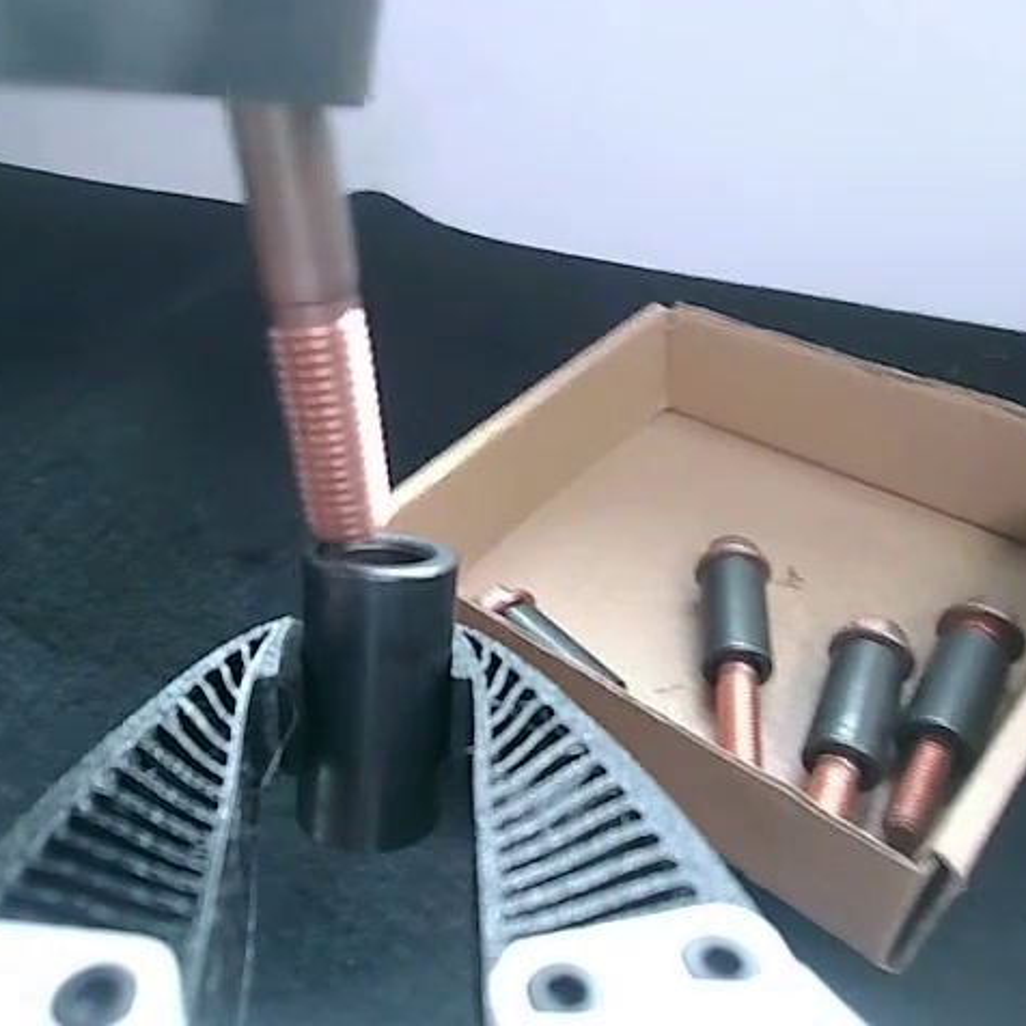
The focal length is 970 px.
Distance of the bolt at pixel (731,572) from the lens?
27.5 cm

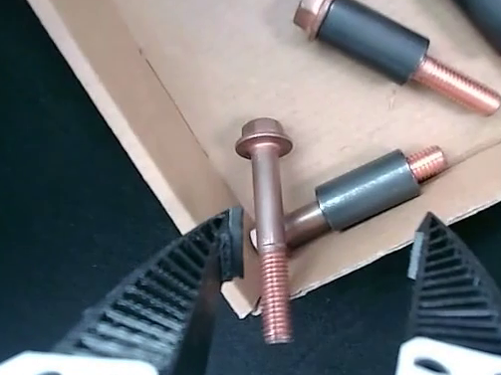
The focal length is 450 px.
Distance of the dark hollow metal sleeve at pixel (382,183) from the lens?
17.2 cm

